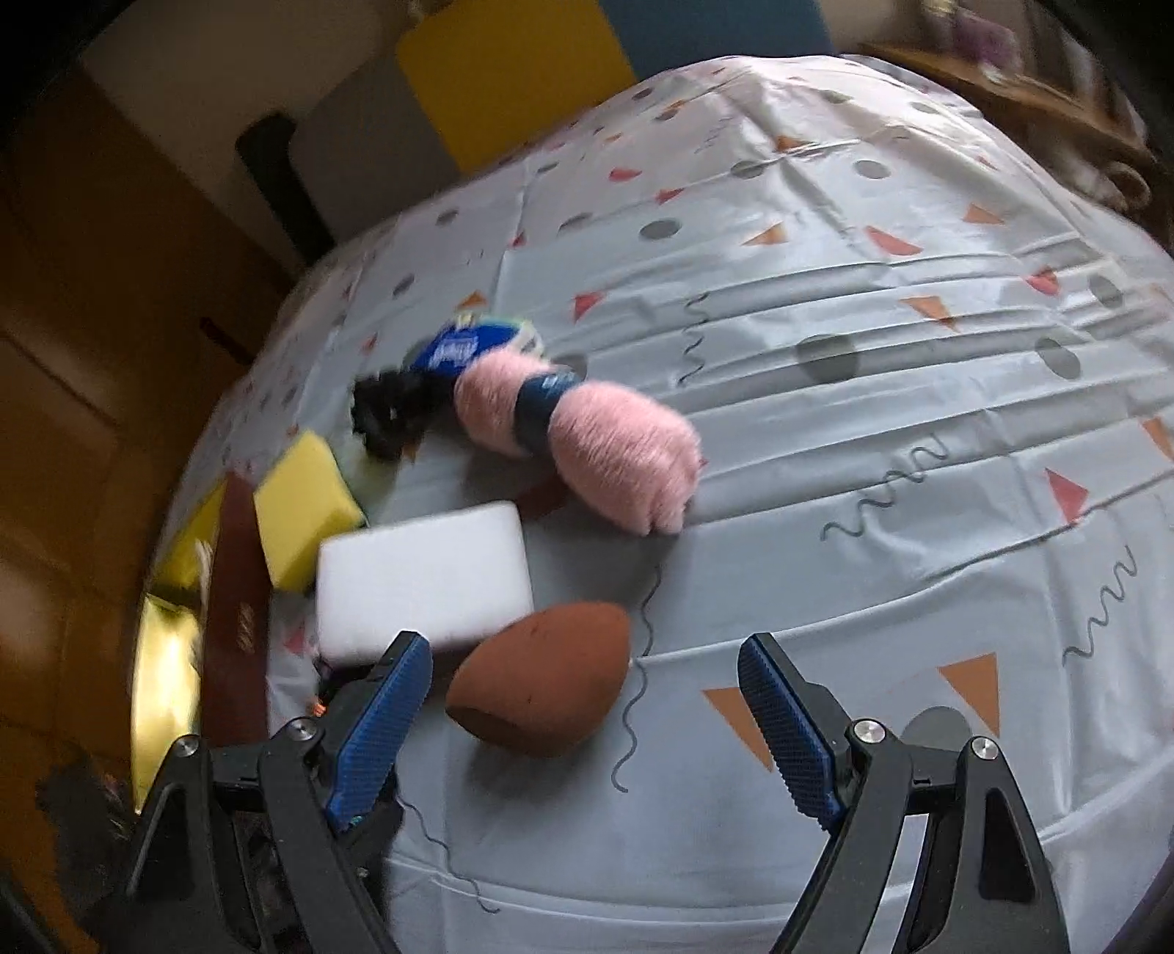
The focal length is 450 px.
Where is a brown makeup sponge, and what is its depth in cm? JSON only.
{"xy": [540, 684], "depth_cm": 12.6}
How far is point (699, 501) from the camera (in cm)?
17.7
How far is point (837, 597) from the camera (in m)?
0.139
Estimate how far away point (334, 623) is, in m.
0.172
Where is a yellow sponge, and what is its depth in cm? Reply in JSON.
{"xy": [303, 501], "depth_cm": 24.0}
